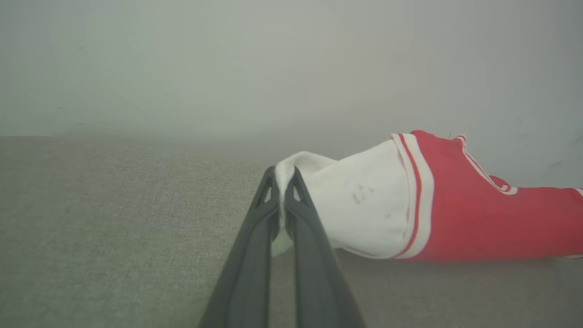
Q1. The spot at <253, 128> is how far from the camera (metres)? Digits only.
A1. 0.392

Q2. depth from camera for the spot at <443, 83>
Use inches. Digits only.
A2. 13.9

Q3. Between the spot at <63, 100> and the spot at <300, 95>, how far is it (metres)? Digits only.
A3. 0.392

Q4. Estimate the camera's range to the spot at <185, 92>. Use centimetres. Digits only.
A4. 35.1

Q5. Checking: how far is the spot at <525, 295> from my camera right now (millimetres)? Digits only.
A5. 223

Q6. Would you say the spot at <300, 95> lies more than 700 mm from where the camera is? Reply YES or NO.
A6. NO.

